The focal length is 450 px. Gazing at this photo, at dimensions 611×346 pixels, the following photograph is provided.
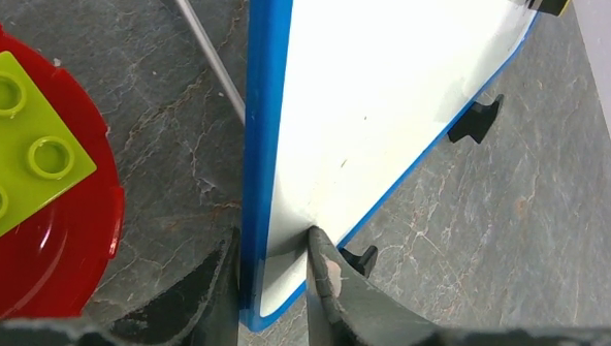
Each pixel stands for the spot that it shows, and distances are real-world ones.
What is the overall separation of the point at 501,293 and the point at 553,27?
28.3 centimetres

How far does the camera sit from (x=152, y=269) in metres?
0.157

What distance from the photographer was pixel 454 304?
0.286 metres

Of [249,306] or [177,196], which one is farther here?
[177,196]

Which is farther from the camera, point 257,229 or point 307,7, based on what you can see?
point 257,229

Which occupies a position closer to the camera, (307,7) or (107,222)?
(307,7)

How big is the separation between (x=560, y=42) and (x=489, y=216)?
9.69 inches

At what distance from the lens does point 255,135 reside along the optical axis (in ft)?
0.290

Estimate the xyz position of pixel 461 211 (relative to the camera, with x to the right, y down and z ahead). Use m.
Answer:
(0.103, 0.026, 0.303)

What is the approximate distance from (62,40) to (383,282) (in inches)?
7.39

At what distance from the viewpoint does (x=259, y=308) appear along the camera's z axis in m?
0.133

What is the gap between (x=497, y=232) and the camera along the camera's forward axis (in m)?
0.334

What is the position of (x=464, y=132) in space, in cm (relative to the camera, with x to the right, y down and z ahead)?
(10.1, -2.6, 29.2)

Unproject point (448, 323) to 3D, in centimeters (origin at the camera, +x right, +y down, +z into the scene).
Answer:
(8.8, 9.4, 27.9)

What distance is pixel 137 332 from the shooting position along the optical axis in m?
0.066

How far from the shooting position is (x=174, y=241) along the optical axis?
0.540 ft

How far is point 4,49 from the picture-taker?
0.111m

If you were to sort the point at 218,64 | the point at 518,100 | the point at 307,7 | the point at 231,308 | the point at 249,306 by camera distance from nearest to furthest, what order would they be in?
the point at 307,7, the point at 231,308, the point at 249,306, the point at 218,64, the point at 518,100

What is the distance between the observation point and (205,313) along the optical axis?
78mm

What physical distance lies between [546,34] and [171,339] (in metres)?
0.480

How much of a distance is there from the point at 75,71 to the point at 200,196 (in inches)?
2.48

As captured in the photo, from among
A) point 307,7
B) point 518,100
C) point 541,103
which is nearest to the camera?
point 307,7

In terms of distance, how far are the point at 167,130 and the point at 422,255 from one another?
17.1cm
